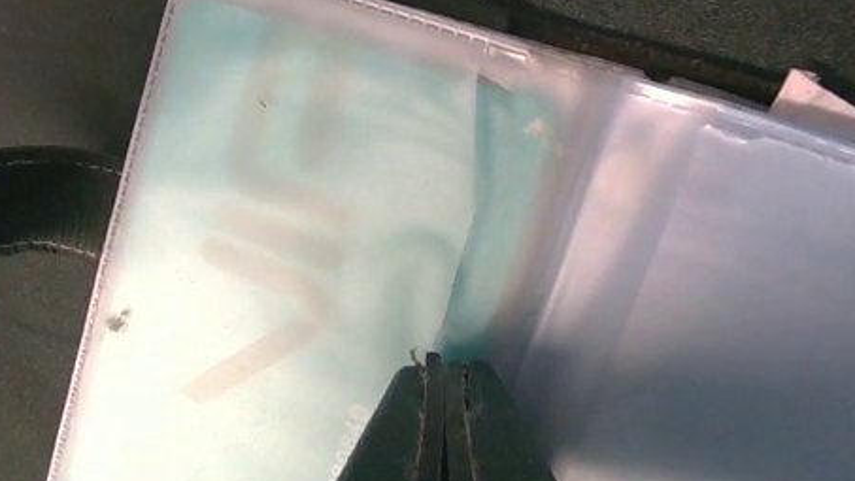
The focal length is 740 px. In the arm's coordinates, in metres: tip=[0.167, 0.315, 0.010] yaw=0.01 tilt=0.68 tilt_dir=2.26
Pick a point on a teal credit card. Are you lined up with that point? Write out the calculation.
Teal credit card: pixel (346, 159)
Spot straight below the gripper: (458, 397)
Gap right in the picture ≈ -0.010 m
Gap up in the picture ≈ 0.031 m
Picture right, in the arm's axes = (cos(yaw), sin(yaw)) = (cos(0.01), sin(0.01)) = (1.000, 0.010)
Picture up, in the arm's axes = (-sin(yaw), cos(yaw)) = (-0.010, 1.000)
Move = gap right · picture right + gap up · picture up = -0.010 · (1.000, 0.010) + 0.031 · (-0.010, 1.000) = (-0.010, 0.031) m
Goal = tip + move = (0.167, 0.315) + (-0.010, 0.031) = (0.157, 0.346) m
Distance to move = √((-0.010)² + 0.031²) = 0.033 m
Lined up (within 0.02 m)? 0.033 ≥ 0.02, so no
